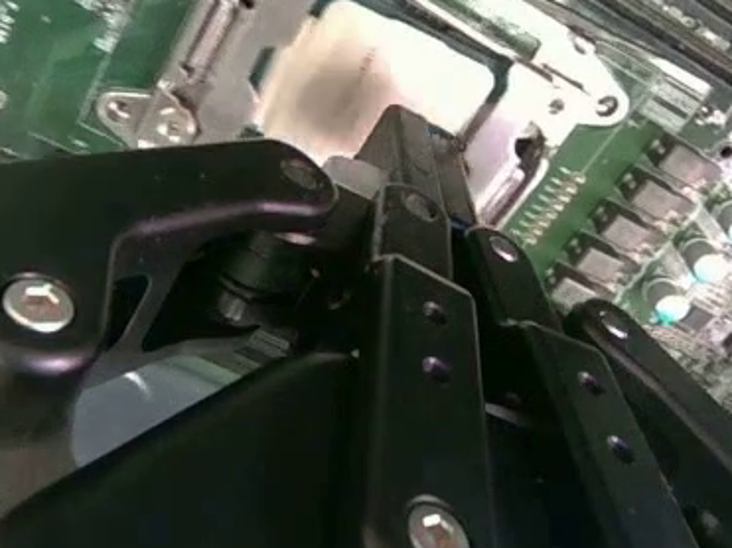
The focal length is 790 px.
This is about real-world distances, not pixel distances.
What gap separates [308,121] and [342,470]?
106 mm

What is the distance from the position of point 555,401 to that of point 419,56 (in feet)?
0.293

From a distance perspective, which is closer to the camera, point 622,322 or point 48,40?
point 622,322

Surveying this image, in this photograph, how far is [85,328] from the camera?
0.073m

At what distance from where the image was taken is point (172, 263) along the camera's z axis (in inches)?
3.89

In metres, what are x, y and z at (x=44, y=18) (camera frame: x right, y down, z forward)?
(-0.069, -0.055, 0.162)

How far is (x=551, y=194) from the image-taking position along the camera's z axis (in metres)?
0.187

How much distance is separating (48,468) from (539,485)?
0.052m

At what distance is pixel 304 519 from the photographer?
71 mm

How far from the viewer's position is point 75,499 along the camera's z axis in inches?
2.45

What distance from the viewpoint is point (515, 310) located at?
115 mm

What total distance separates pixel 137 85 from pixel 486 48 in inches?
3.04

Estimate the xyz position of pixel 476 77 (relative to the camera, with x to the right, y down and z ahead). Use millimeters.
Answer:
(23, -42, 162)

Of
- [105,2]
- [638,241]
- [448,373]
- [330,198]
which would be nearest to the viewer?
[448,373]

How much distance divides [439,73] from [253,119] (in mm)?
41

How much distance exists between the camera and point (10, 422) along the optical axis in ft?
0.234

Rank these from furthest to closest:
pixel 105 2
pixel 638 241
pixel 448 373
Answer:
1. pixel 638 241
2. pixel 105 2
3. pixel 448 373

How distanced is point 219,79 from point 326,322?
75 mm

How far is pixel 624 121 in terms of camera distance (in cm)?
17.6

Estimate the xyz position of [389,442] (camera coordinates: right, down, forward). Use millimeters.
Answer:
(2, 15, 74)

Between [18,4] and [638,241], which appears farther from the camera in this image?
[638,241]

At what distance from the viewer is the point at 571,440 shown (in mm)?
89

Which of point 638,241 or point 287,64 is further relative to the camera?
point 638,241
